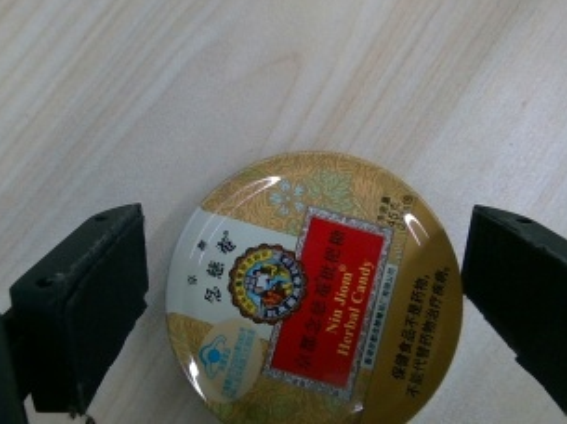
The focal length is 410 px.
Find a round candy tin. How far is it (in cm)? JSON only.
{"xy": [315, 292], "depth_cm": 9.5}
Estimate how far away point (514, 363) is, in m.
0.117
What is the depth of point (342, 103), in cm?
12.3
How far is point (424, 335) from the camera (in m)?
0.094
